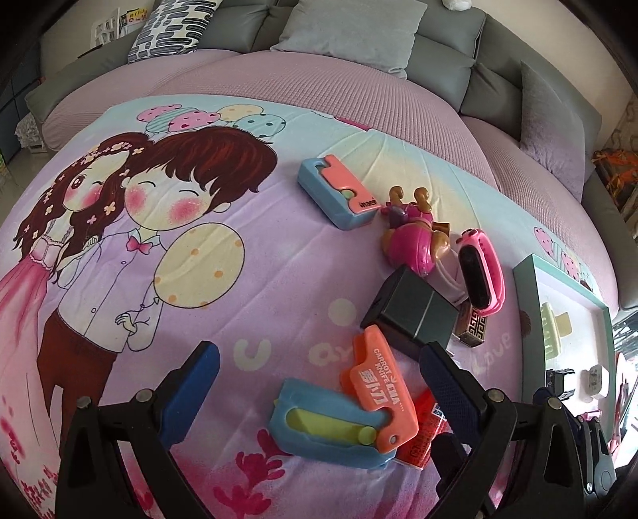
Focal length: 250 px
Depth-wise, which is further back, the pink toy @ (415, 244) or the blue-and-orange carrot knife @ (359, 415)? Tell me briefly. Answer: Probably the pink toy.
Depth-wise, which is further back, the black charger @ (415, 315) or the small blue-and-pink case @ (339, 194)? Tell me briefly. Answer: Probably the small blue-and-pink case.
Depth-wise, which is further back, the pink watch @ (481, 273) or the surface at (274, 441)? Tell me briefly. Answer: Probably the pink watch @ (481, 273).
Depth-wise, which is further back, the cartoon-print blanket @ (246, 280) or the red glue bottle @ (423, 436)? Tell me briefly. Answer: Probably the cartoon-print blanket.
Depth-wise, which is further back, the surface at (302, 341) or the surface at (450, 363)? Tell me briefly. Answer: Probably the surface at (302, 341).
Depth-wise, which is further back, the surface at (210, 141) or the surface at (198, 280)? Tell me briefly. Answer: Probably the surface at (210, 141).
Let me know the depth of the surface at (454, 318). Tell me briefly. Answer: It's 5.3 inches away.
